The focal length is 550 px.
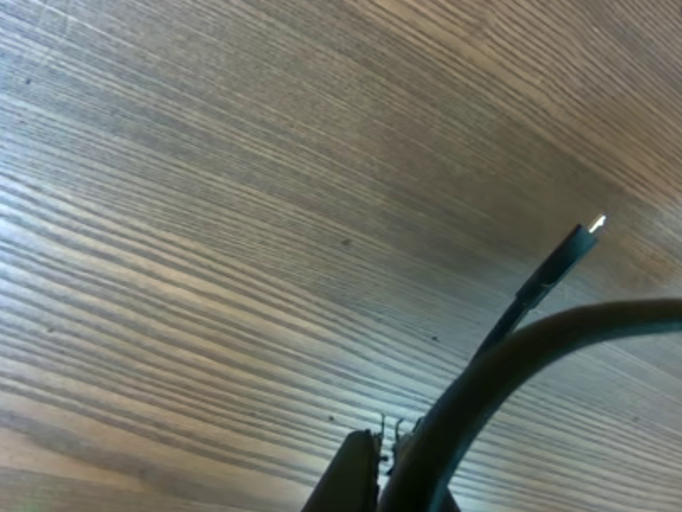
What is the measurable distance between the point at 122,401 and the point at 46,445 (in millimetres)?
45

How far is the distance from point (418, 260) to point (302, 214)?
63mm

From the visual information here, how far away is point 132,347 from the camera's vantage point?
266 mm

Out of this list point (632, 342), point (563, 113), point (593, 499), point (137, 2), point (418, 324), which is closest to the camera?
point (137, 2)

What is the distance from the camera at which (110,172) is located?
22.8 centimetres

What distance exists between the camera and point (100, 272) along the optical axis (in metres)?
0.246

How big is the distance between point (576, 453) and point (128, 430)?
0.288 meters

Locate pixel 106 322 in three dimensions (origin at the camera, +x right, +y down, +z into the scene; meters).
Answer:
(-0.106, 0.030, 0.257)

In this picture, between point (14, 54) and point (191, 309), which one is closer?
point (14, 54)

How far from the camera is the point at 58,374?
0.870ft

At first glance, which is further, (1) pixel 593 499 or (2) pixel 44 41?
(1) pixel 593 499

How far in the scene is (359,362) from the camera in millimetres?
293

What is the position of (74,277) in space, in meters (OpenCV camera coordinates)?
(-0.114, 0.009, 0.245)

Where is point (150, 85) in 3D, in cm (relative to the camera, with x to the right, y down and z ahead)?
(-7.2, -6.5, 21.6)

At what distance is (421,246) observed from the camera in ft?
0.880

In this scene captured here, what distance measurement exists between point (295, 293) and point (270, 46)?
11.2 centimetres

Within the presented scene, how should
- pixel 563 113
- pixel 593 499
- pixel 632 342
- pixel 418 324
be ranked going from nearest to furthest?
1. pixel 563 113
2. pixel 418 324
3. pixel 632 342
4. pixel 593 499

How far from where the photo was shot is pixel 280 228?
251mm

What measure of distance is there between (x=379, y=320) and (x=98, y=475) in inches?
6.71

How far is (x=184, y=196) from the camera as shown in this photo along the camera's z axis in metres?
0.237

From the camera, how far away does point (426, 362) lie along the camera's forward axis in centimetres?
30.2

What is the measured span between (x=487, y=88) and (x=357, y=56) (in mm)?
60
